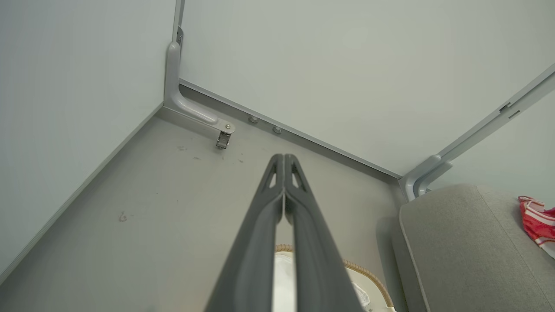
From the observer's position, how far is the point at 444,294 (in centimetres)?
44.4

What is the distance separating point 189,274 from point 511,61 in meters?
0.96

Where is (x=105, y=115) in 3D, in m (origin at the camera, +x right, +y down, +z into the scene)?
(-0.298, -0.059, 0.358)

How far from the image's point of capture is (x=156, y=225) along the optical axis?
0.46m

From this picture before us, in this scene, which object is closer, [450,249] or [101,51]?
[101,51]

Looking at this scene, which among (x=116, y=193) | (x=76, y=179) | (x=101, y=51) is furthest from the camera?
(x=116, y=193)

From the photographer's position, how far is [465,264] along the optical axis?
0.43 m

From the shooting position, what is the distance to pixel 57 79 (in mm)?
237

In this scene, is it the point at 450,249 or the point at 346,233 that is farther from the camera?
the point at 346,233

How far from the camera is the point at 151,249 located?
0.42 meters

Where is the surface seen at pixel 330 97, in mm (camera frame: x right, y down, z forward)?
(168, -164, 667)

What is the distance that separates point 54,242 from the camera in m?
0.36

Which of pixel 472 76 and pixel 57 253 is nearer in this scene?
pixel 57 253

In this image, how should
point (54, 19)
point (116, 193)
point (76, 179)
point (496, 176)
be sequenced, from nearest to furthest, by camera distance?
point (54, 19) → point (76, 179) → point (116, 193) → point (496, 176)

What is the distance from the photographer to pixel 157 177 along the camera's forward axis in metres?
0.53

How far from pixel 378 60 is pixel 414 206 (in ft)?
1.41

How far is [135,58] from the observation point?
373 mm

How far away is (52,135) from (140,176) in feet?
0.86

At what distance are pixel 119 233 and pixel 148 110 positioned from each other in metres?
0.28

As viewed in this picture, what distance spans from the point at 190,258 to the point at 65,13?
44.7 centimetres

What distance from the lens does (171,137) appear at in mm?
618

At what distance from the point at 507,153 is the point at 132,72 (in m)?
1.17

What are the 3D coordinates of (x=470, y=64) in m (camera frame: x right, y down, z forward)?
(0.528, -0.231, 0.553)
